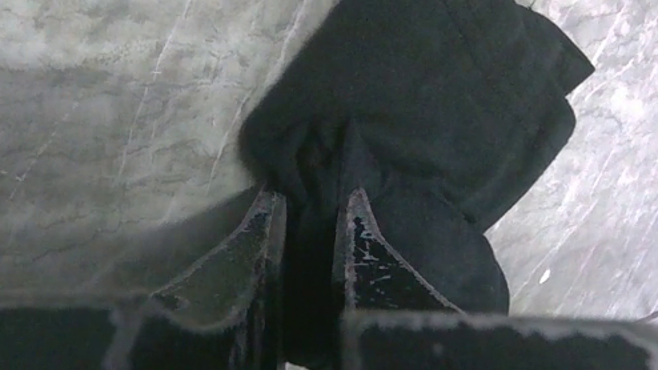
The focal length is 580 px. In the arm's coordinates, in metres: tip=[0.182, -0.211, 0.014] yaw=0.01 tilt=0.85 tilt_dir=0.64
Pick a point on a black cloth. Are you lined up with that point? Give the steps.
Black cloth: at (413, 111)
Where the gripper would land if lowered straight down: (292, 179)
Error right in the picture ≈ 0.041 m
Error up in the picture ≈ 0.011 m
Picture right, in the arm's axes = (cos(yaw), sin(yaw)) = (cos(0.01), sin(0.01)) = (1.000, 0.010)
Picture up, in the arm's axes = (-sin(yaw), cos(yaw)) = (-0.010, 1.000)
Move = error right × picture right + error up × picture up = 0.041 × (1.000, 0.010) + 0.011 × (-0.010, 1.000) = (0.041, 0.011) m
Goal = tip + move = (0.182, -0.211) + (0.041, 0.011) = (0.223, -0.200) m
Length of the move = √(0.041² + 0.011²) = 0.042 m
Lined up (within 0.02 m)? 0.042 ≥ 0.02, so no
